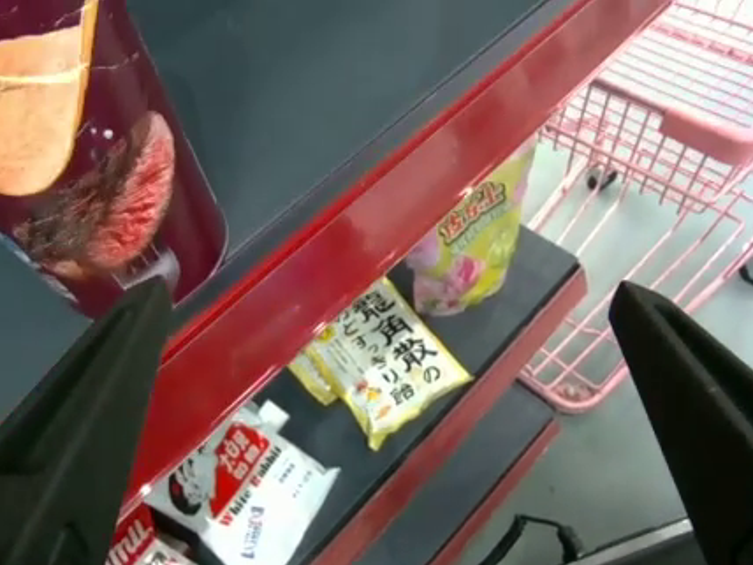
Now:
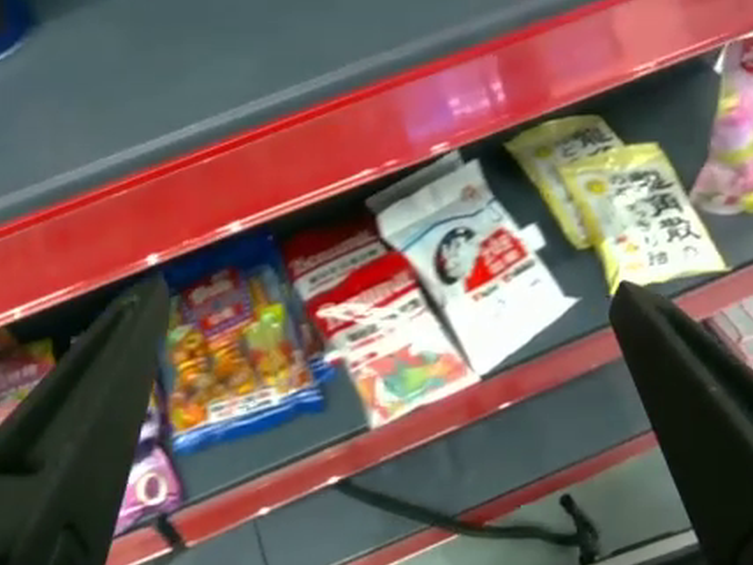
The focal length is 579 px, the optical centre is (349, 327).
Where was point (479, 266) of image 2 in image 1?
[221, 479]
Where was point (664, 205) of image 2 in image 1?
[392, 329]
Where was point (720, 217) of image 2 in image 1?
[449, 319]
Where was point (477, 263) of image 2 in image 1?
[218, 475]
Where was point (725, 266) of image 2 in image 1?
[469, 375]
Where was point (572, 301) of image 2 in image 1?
[333, 476]
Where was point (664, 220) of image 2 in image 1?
[397, 348]
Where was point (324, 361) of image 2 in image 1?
out of view
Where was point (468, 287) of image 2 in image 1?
[215, 510]
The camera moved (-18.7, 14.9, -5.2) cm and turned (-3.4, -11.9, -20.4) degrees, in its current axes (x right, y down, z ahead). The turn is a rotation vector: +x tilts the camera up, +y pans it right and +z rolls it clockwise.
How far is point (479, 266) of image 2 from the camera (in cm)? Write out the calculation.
Same point in image 1: (221, 479)
Lens distortion: small
Without the rotation = (221, 479) rotated by (3.4, 11.9, 20.4) degrees = (305, 408)
Shift in x = 305 - 479 = -174 px
Pixels from centre = 305 - 349 = -44 px
Depth = (focal length * move right - pixels from centre * move ahead) / shift = (579 * (-18.7) - (-44) * (-5.2)) / (-174) = (-10827.3 - 228.8) / (-174) = -11056.1 / (-174) = 63.5 cm
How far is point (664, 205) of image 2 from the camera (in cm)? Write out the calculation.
Same point in image 1: (392, 329)
Lens distortion: small
Without the rotation = (392, 329) rotated by (3.4, 11.9, 20.4) degrees = (517, 332)
Shift in x = 517 - 664 = -147 px
Pixels from centre = 517 - 349 = 168 px
Depth = (focal length * move right - pixels from centre * move ahead) / shift = (579 * (-18.7) - 168 * (-5.2)) / (-147) = (-10827.3 - (-873.6)) / (-147) = -9953.7 / (-147) = 67.7 cm
